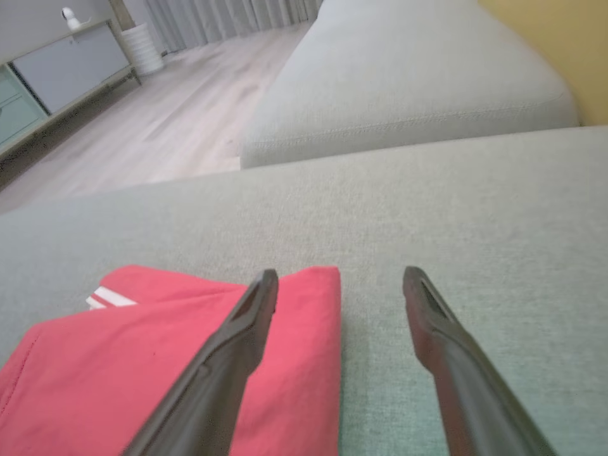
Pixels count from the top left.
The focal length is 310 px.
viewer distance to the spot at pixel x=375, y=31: 2.4 feet
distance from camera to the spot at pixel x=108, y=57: 8.1 feet
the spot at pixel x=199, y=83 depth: 7.7 feet
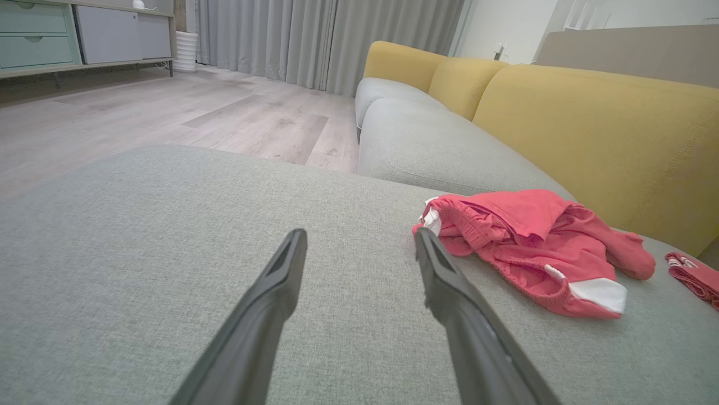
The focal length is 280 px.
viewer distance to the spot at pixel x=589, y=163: 2.5 feet
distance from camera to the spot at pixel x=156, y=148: 1.4 feet
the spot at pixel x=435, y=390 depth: 0.6 feet
